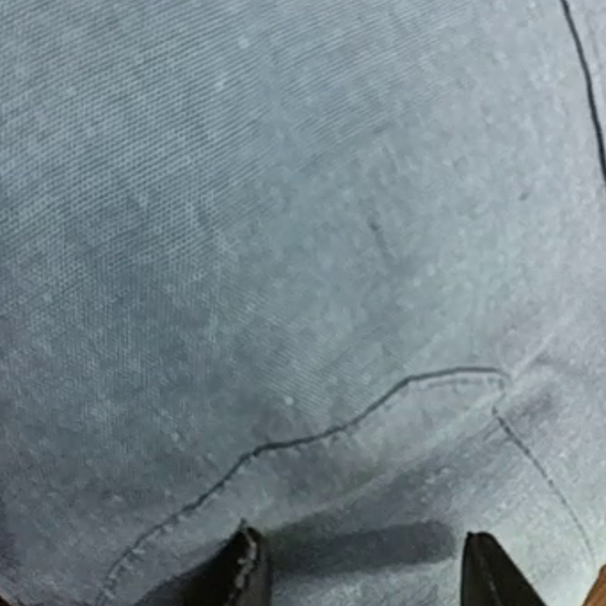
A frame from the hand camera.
Would moving right or moving left take the gripper toward the cloth near [249, 162]?
=> left
Which vertical direction in the frame moves the gripper away from the cloth near [249, 162]?
=> down
